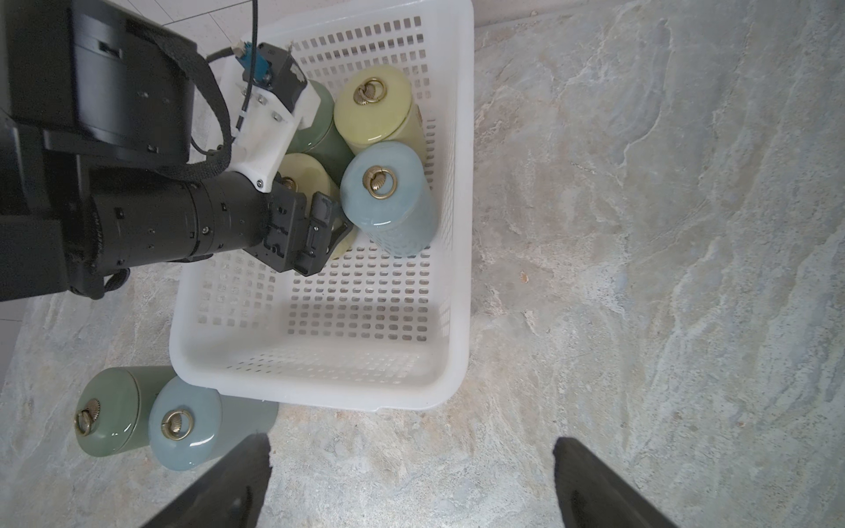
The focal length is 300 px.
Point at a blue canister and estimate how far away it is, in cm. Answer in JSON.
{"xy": [385, 193], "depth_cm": 25.3}
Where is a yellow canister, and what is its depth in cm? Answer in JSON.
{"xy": [376, 111], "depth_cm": 27.5}
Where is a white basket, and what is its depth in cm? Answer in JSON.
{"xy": [353, 336], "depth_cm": 33.9}
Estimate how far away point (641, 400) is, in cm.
26.3
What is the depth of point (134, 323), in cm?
43.0
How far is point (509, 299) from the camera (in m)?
0.308
